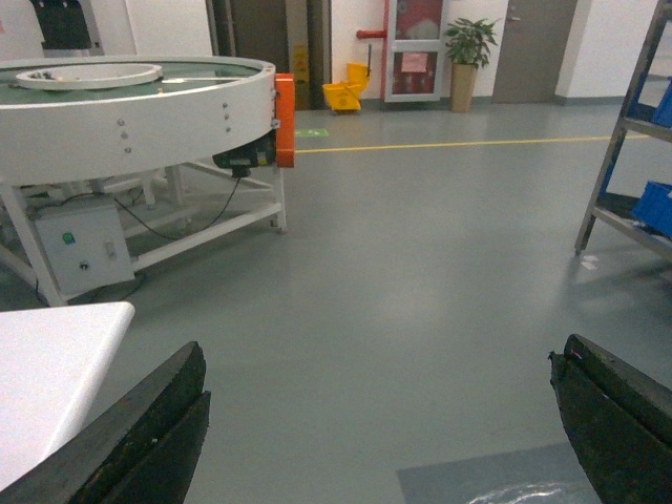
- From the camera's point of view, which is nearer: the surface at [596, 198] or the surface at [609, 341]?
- the surface at [609, 341]
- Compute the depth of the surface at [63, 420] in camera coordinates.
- 0.39 metres
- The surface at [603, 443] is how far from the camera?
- 0.09 metres
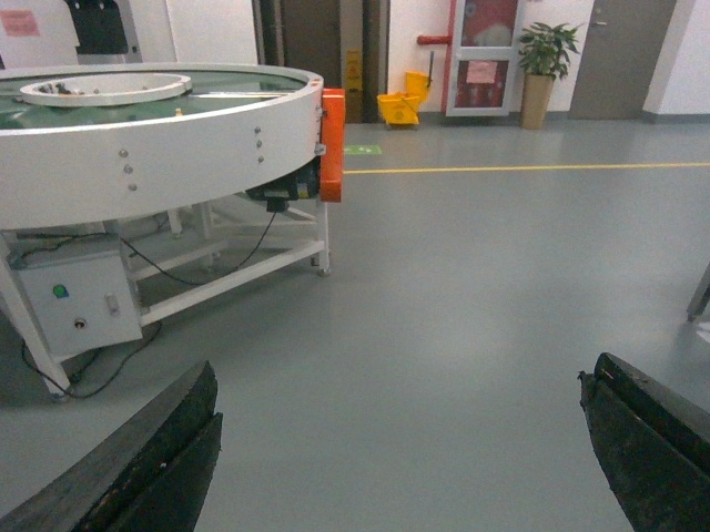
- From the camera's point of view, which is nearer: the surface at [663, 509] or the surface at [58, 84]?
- the surface at [663, 509]
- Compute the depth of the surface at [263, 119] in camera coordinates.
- 1.35 metres
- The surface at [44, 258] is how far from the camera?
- 1.24 metres
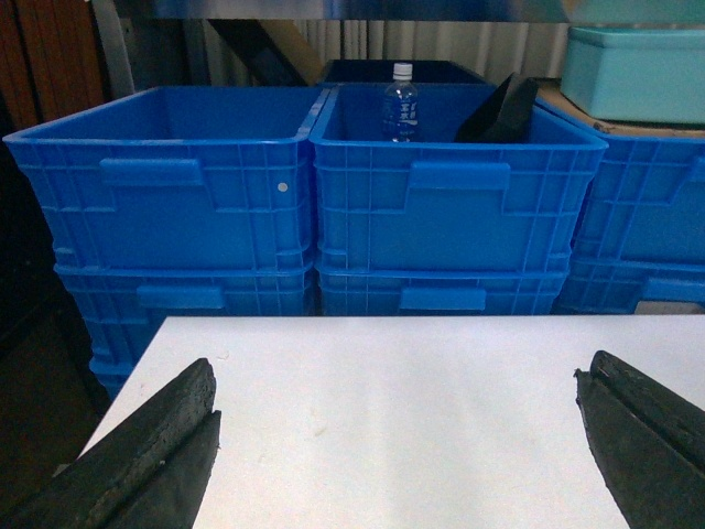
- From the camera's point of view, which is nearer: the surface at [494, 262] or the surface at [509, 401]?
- the surface at [509, 401]
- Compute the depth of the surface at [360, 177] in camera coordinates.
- 0.48 metres
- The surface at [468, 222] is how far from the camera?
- 0.50 metres
